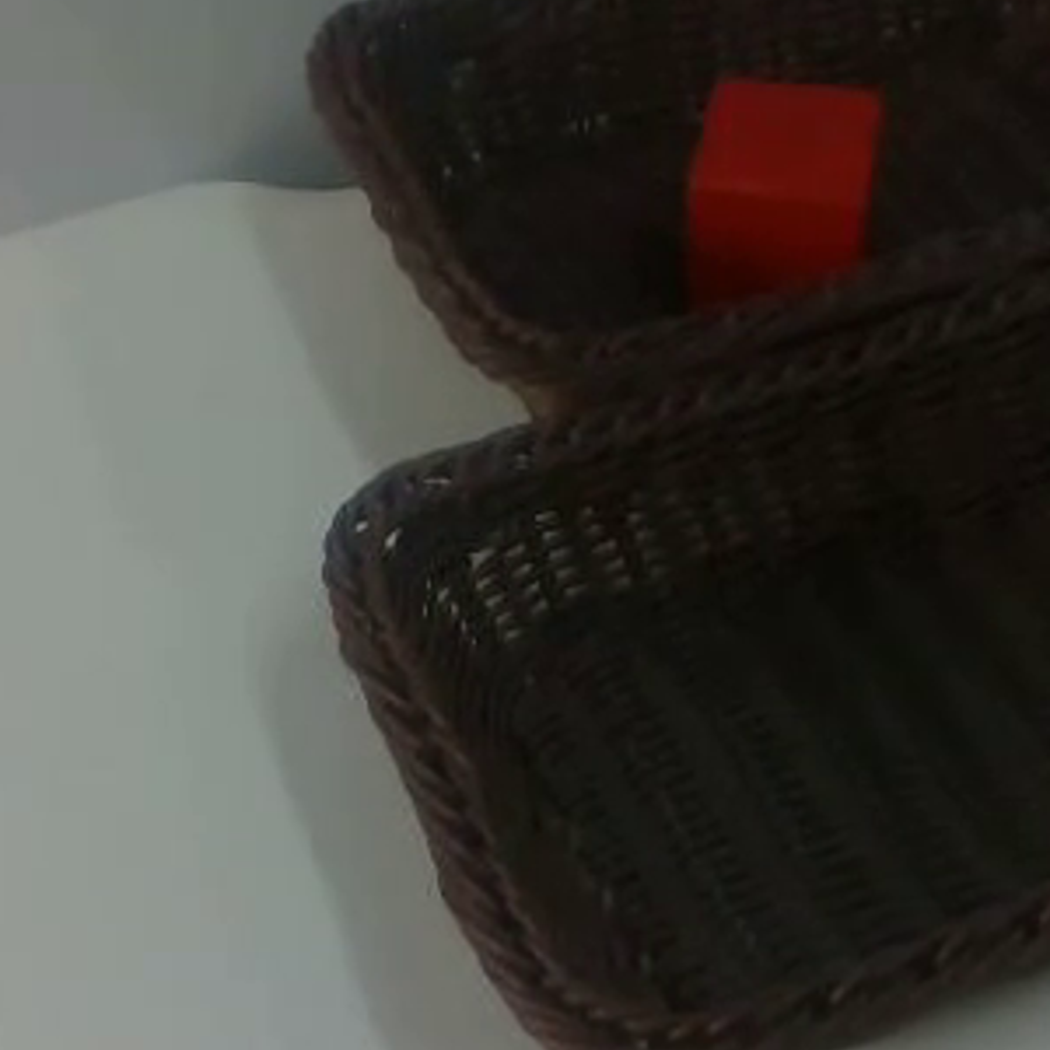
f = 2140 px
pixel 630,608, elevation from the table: 1.6cm
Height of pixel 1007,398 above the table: 4.1cm
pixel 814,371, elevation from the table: 6.3cm
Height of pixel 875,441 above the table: 4.0cm
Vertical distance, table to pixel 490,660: 2.0cm
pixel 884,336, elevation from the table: 6.3cm
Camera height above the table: 43.2cm
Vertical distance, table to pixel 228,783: 0.0cm
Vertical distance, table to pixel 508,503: 5.2cm
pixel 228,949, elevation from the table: 0.0cm
